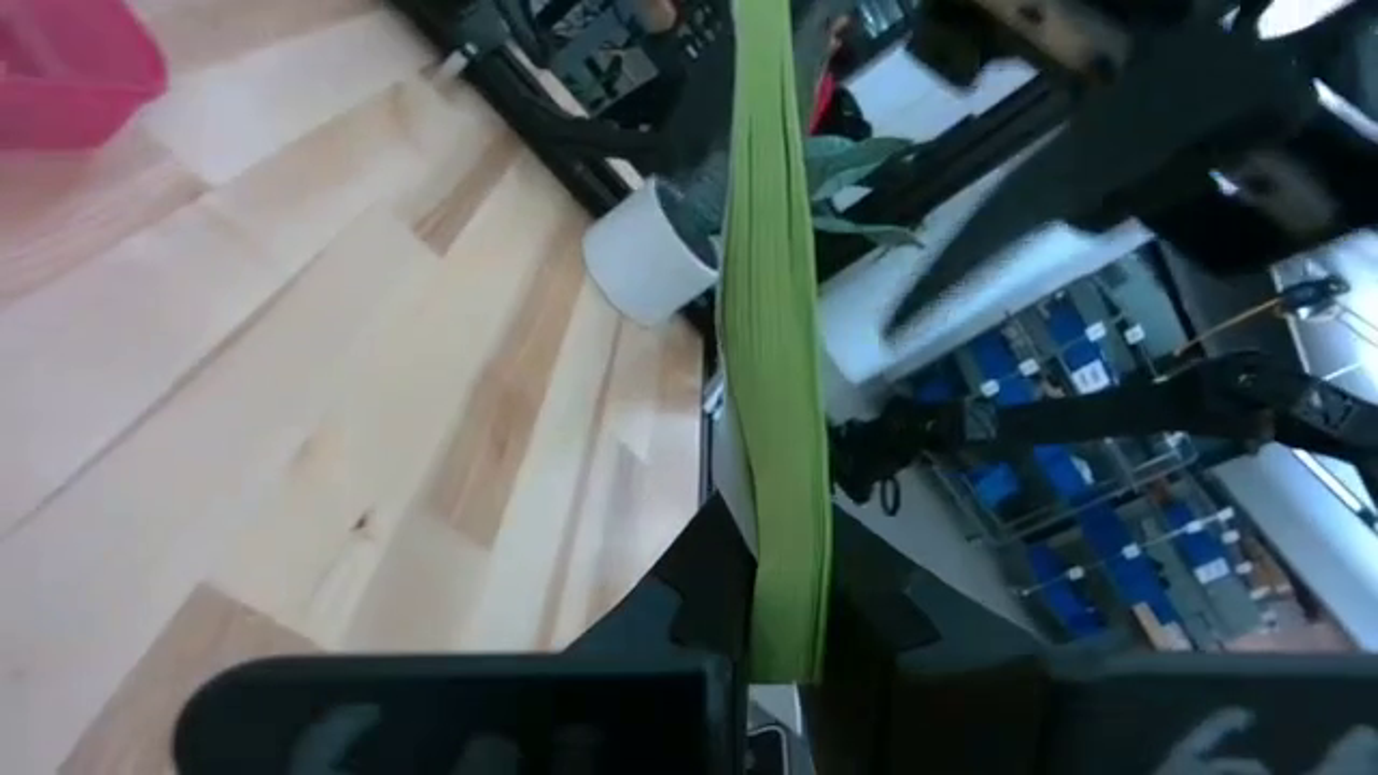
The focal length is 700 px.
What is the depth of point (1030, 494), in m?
4.804
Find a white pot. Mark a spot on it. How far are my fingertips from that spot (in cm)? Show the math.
Where the fingertips would meet: at (760, 517), depth ≈ 11.0 cm
White pot: at (653, 270), depth ≈ 53.4 cm
Forward = object depth − fingertip depth = 53.4 − 11.0 = 42.4 cm
Right of the fingertips ≈ -4.3 cm
Down from the fingertips ≈ -11.5 cm
Distance = √(forward² + right² + down²) = √(42.4² + (-4.3)² + (-11.5)²) = 44.1 cm
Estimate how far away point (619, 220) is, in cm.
54.0
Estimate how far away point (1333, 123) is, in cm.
13.5
